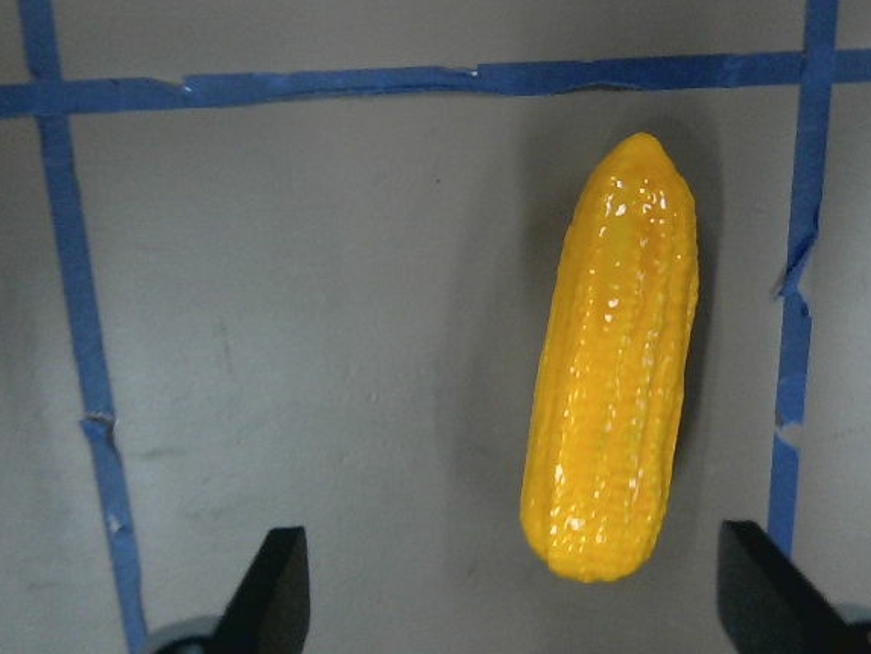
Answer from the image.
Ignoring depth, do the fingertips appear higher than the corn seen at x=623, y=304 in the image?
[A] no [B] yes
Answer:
[A]
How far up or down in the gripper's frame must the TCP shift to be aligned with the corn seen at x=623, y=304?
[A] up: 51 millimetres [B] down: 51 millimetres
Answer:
[A]
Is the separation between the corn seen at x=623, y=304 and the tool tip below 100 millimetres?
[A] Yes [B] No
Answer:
[A]
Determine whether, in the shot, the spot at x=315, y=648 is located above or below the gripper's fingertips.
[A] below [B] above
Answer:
[A]
